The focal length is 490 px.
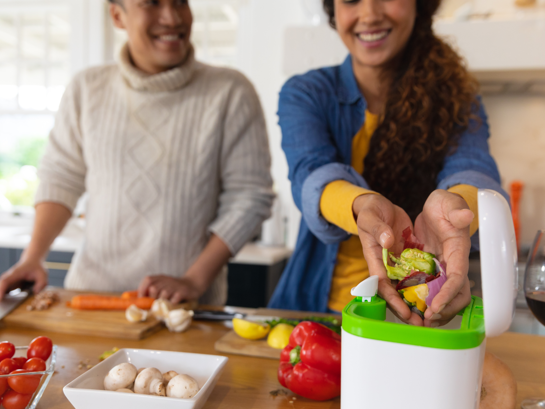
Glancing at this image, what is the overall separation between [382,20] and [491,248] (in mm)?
725

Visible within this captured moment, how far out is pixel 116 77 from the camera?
1577mm

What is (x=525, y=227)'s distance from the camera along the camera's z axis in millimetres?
2587

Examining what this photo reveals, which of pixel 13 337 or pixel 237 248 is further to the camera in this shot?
pixel 237 248

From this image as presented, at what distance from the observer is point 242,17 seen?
10.0 ft

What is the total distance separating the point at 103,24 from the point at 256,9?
107 cm

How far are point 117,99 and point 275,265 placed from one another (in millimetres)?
1251

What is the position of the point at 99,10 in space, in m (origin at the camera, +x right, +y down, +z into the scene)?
(-1.14, -1.28, 3.26)

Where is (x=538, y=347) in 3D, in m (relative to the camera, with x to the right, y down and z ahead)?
(0.53, 0.29, 0.97)

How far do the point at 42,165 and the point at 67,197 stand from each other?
0.13 metres

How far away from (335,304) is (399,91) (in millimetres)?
530

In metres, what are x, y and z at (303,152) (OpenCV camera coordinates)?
(0.07, -0.11, 1.07)

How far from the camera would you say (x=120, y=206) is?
1472mm

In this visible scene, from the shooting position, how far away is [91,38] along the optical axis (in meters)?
3.27

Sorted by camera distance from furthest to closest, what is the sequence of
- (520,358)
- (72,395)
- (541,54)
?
(541,54) > (520,358) > (72,395)

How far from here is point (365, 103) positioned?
3.83 ft

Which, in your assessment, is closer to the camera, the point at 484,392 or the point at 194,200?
the point at 484,392

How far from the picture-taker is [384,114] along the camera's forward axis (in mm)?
1112

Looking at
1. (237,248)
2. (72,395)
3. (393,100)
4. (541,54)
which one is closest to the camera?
(72,395)

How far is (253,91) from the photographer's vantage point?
1562 mm

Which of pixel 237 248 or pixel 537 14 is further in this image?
pixel 537 14

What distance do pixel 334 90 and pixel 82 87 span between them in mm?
851

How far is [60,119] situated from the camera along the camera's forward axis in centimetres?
157
